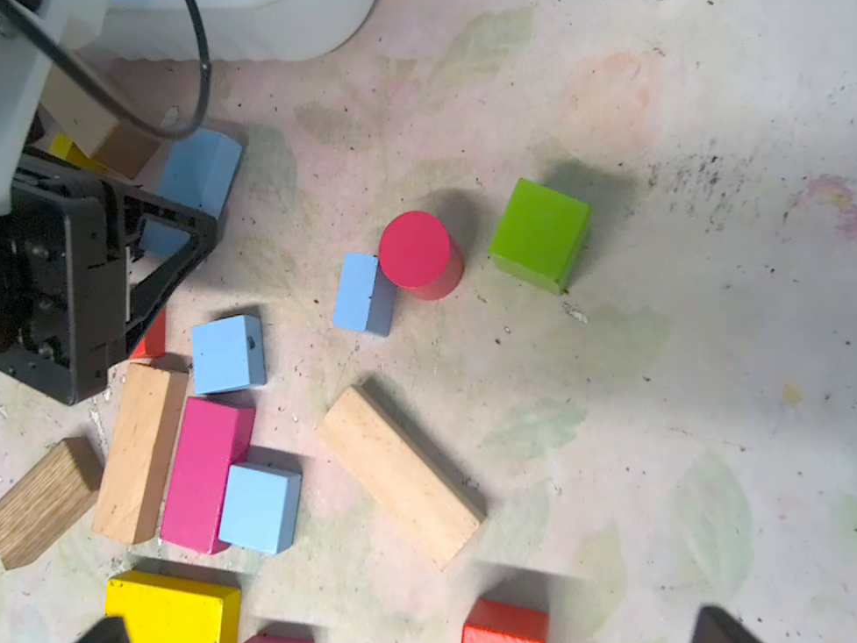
In a horizontally flipped copy of this photo, is the red block located at [503, 642] to the right or left of the blue cube located at [258, 522]? Answer: left
If this photo were printed on thin paper and held up to a light, would the blue cube located at [258, 522] look to the left or right of the green block located at [544, 225] when seen from the front? Answer: left
Imagine arms parked at each side of the frame. Which arm, left or right, would need to stretch less to reach the magenta block located at [217, 426]? Answer: left
To keep the green block located at [544, 225] from colliding with the magenta block located at [217, 426], which sideways direction in the image should it not be moved, right or left? Answer: left
